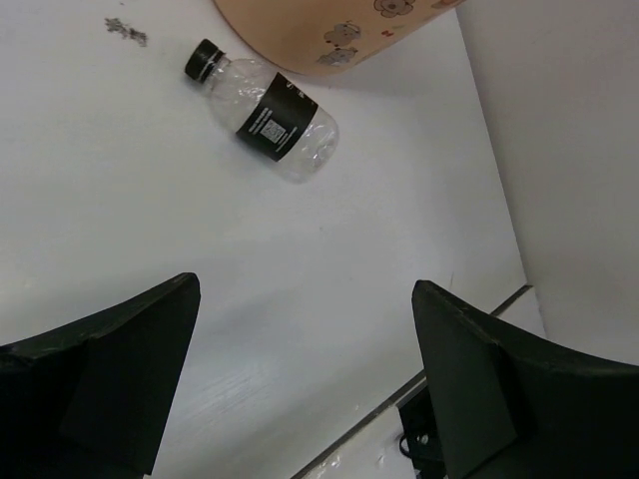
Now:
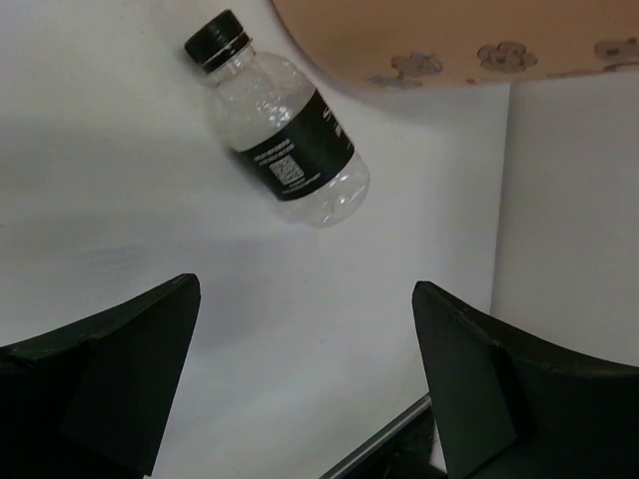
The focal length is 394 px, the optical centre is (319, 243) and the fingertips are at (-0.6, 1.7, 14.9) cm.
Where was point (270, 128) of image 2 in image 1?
[252, 104]
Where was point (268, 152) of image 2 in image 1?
[256, 121]
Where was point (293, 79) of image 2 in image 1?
[259, 69]
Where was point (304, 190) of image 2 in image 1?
[289, 143]
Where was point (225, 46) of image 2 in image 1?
[208, 61]
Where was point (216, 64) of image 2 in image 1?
[206, 74]
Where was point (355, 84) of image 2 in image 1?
[313, 71]
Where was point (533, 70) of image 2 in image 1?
[418, 5]
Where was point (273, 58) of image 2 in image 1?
[243, 61]
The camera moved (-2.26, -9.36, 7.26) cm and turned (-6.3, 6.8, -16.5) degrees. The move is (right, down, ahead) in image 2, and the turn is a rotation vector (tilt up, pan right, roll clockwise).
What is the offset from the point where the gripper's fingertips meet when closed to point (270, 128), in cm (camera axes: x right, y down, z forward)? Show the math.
Match in image 1: (252, 104)
Lens distortion: small
Without the rotation = (252, 104) rotated by (6.3, -6.8, 16.5) degrees = (251, 28)
Parallax in y = 28 - 128 = -100 px
Pixels from centre = 28 - 243 = -215 px
Depth = (focal length · move down - pixels from centre · move ahead) / parallax = (394 · (-9.36) - (-215) · 7.26) / (-100) = (-3687.84 - (-1560.9)) / (-100) = -2126.94 / (-100) = 21.3 cm
Right of the camera = (x - centre x) · depth / focal length = (270 - 319) · 21.3 / 394 = -2.6 cm
Down from the camera = (y - centre y) · depth / focal length = (128 - 243) · 21.3 / 394 = -6.2 cm
From the fingertips = (right, down, depth) - fingertips = (-2.6, -6.2, 21.3) - (-0.6, 1.7, 14.9) = (-2.0, -7.9, 6.4) cm
If I closed now, would that point be between the fingertips? no
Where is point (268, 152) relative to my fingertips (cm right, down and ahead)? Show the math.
Match in image 1: (256, 121)
Lens distortion: small
Without the rotation = (256, 121) rotated by (6.3, -6.8, 16.5) degrees = (250, 48)
Parallax in y = 48 - 152 = -104 px
Pixels from centre = 48 - 243 = -195 px
Depth = (focal length · move down - pixels from centre · move ahead) / parallax = (394 · (-9.36) - (-195) · 7.26) / (-104) = (-3687.84 - (-1415.7)) / (-104) = -2272.14 / (-104) = 21.8 cm
Right of the camera = (x - centre x) · depth / focal length = (268 - 319) · 21.8 / 394 = -2.8 cm
Down from the camera = (y - centre y) · depth / focal length = (152 - 243) · 21.8 / 394 = -5.0 cm
From the fingertips = (right, down, depth) - fingertips = (-2.8, -5.0, 21.8) - (-0.6, 1.7, 14.9) = (-2.2, -6.7, 6.9) cm
If I closed now, would that point be between the fingertips? no
